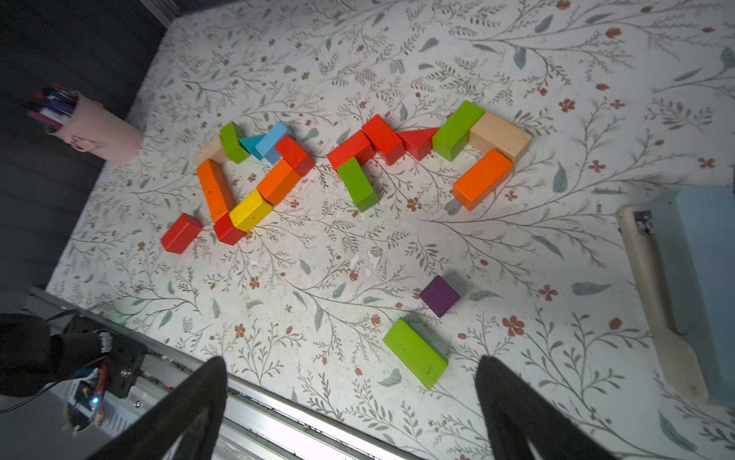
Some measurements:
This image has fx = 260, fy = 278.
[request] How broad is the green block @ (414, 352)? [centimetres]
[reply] 3.0 cm
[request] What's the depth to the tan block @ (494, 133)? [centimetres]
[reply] 29.6 cm
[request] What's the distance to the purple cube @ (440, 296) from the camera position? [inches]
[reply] 10.4 in
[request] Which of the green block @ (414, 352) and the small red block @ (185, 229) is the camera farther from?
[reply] the small red block
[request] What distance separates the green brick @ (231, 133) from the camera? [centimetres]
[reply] 44.5 cm
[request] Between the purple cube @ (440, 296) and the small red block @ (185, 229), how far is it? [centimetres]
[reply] 40.0 cm
